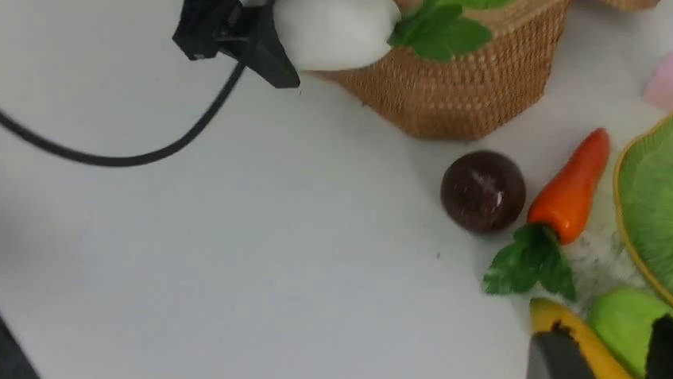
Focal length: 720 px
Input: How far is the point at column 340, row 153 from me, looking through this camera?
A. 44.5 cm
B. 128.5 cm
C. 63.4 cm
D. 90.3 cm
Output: C
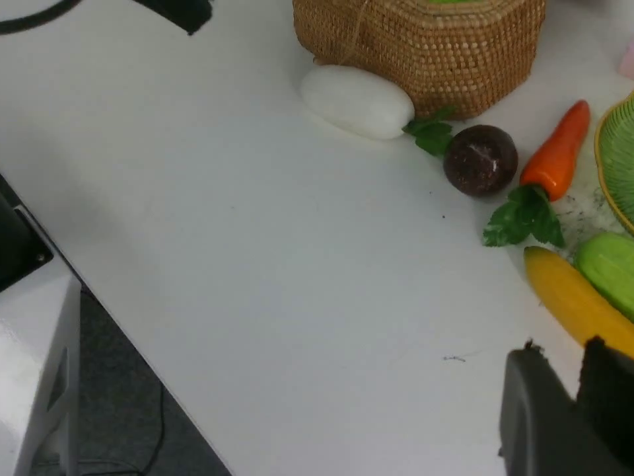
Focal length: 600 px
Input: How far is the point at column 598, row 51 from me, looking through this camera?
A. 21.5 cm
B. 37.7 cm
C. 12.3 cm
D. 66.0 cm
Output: D
